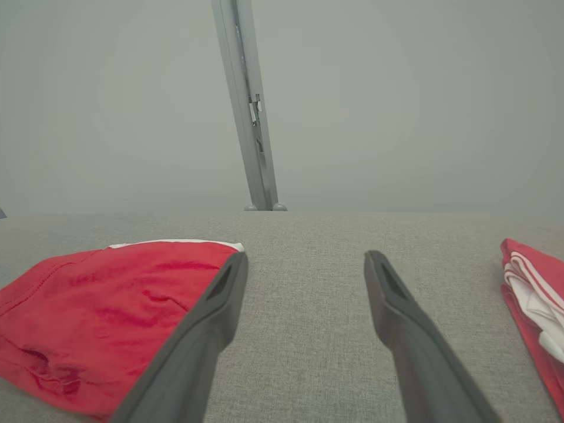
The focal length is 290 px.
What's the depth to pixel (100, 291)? Approximately 23.3 cm.
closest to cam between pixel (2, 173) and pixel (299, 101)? Pixel (299, 101).
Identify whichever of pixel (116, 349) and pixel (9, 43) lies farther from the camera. Pixel (9, 43).
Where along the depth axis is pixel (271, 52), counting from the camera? Approximately 57.0 cm.
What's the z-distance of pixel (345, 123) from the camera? Approximately 60.0 cm.
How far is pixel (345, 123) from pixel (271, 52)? Approximately 20.4 cm.
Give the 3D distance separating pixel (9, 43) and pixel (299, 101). Approximately 70.1 cm.
